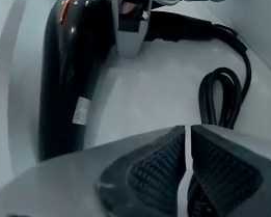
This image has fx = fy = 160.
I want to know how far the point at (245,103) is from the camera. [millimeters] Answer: 159 mm, roughly.
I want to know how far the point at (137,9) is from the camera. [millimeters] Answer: 123 mm, roughly.
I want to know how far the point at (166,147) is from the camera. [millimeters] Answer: 92 mm, roughly.
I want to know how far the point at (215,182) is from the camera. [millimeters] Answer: 90 mm, roughly.
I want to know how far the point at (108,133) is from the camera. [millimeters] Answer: 200 mm, roughly.
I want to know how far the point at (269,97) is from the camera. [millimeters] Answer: 149 mm, roughly.
